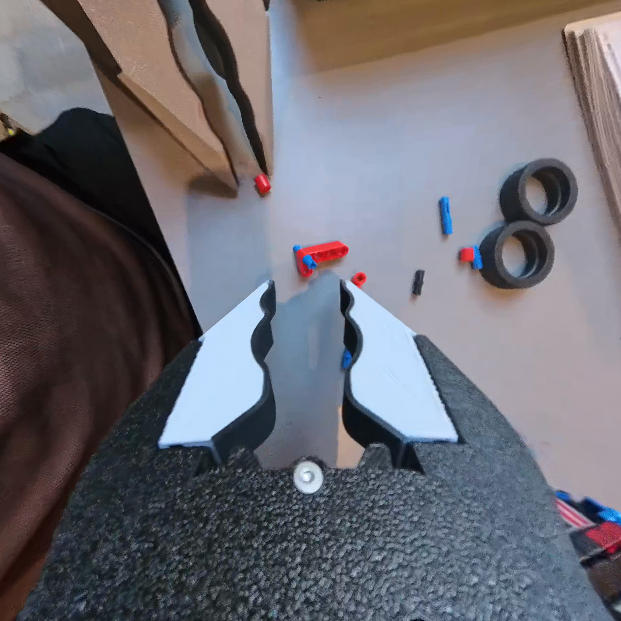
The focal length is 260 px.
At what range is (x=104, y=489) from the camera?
0.053 metres

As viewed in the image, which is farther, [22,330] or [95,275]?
[95,275]

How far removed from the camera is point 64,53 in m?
0.760

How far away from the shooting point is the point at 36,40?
752mm

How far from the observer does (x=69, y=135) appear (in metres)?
0.254

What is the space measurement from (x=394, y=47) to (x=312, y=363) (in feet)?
0.681

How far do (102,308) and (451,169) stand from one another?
0.246 meters

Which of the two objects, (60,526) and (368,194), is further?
(368,194)

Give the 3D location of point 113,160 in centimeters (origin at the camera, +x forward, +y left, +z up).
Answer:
(25.5, 19.4, 14.7)

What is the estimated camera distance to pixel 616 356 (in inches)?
7.22

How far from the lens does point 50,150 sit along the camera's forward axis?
241mm

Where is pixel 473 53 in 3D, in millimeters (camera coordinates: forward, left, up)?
(171, -107, 168)

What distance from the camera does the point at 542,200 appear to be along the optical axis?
6.97 inches

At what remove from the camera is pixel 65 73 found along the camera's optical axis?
29.96 inches

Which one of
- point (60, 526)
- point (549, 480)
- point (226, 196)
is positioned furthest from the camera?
point (549, 480)

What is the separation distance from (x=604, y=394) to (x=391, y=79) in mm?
258

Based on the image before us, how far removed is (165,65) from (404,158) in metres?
0.134
